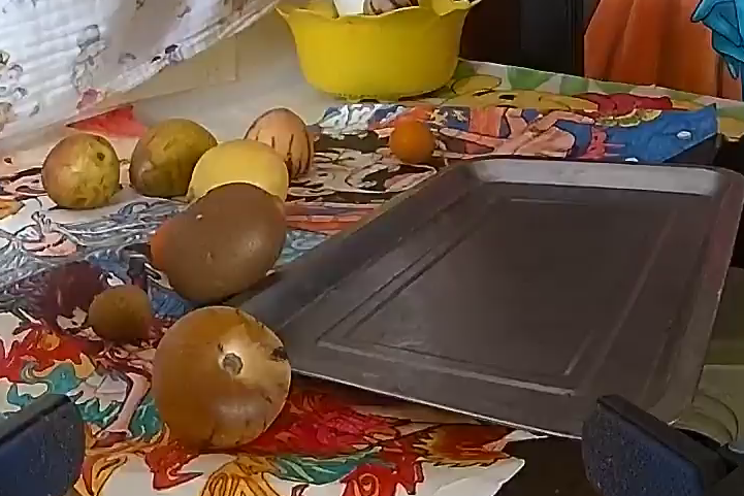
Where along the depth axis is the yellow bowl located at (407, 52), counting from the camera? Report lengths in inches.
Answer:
Approximately 29.9 in.
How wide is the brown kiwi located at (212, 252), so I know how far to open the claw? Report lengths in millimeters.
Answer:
About 64 mm, judging by the image.
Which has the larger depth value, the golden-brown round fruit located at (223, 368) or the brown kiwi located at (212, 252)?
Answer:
The brown kiwi is the farther one.
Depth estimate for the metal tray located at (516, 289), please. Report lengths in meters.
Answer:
Depth: 0.365 m.
